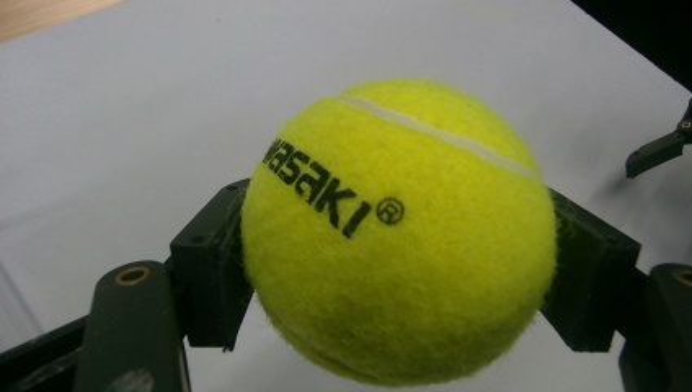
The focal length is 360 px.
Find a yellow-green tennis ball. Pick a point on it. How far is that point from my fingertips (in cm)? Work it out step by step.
Where the fingertips would meet: pixel (377, 202), depth: about 11.2 cm
Yellow-green tennis ball: pixel (400, 216), depth: about 4.3 cm
Forward = object depth - fingertip depth = 4.3 - 11.2 = -6.9 cm
Right of the fingertips: about -0.3 cm
Down from the fingertips: about 0.1 cm
Straight-line distance = sqrt(forward^2 + right^2 + down^2) = sqrt((-6.9)^2 + (-0.3)^2 + 0.1^2) = 6.9 cm
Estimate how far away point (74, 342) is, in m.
0.06
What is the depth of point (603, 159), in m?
0.33
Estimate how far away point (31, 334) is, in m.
0.18
